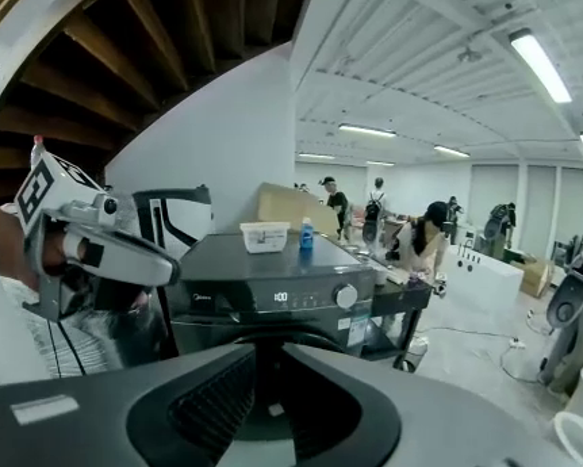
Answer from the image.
Input: From the camera's point of view, is pixel x=195, y=119 or the dial at x=345, y=298 farther away?
Output: pixel x=195, y=119
Input: What's the difference between how far pixel x=353, y=183 is and how far pixel x=179, y=88 is from the camera?
Output: 5.03 m
Input: If I'm looking through this camera, how far away is pixel x=424, y=351?
Output: 1.33 m
Input: closer to camera: pixel x=430, y=326 or pixel x=158, y=232?
Output: pixel x=158, y=232
Input: please estimate depth for pixel x=311, y=207
Output: 1.43 m
Input: What's the distance between the dial at x=345, y=298 and pixel x=311, y=207?
Output: 0.96 m
